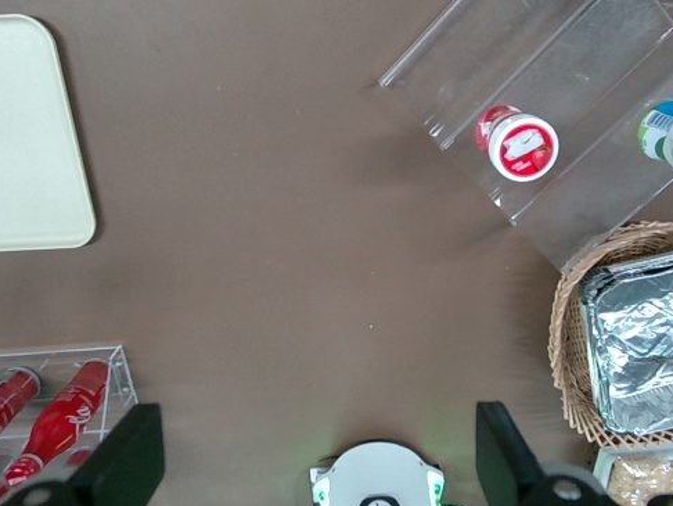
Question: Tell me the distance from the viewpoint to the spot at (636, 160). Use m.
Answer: 0.519 meters

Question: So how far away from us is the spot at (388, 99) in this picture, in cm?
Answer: 58.6 centimeters

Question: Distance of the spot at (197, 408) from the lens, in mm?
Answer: 755 millimeters

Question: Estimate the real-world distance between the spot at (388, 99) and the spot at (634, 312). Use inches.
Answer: 13.9 inches

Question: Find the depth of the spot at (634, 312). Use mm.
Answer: 591 millimeters

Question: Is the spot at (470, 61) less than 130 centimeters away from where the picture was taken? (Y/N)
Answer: Y

